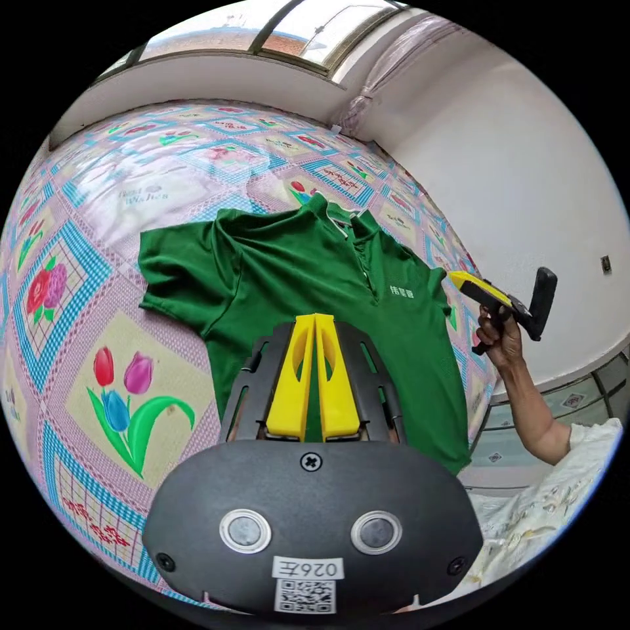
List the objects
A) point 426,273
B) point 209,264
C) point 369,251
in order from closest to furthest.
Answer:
1. point 209,264
2. point 369,251
3. point 426,273

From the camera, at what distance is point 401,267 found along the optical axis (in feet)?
1.563

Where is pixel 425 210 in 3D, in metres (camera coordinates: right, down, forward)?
(0.750, -0.770, 1.021)

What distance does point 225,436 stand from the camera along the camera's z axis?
57 mm

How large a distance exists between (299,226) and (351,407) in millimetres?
348

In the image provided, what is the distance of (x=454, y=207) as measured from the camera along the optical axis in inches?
38.62

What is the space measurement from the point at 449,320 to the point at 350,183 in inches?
24.80

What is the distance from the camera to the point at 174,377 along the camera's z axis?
17.8cm

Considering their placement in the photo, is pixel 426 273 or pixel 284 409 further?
pixel 426 273

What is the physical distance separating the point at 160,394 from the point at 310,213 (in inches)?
15.82

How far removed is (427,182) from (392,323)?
59.64 inches

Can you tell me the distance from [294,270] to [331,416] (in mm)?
261

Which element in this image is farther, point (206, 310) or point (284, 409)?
point (206, 310)

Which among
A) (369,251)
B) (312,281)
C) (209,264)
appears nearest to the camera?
(209,264)

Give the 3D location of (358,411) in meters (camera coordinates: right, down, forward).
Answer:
(0.016, 0.036, 0.068)

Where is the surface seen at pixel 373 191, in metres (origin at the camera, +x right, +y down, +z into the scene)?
(0.245, -0.566, 0.674)

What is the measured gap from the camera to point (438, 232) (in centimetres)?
92.5

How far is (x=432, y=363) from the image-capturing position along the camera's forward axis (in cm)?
39.6

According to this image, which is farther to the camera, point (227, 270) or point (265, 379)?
point (227, 270)

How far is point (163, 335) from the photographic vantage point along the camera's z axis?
0.187 meters

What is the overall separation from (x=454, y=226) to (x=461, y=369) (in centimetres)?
115.8

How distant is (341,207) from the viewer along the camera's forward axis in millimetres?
478

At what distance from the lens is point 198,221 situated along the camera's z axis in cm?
26.1
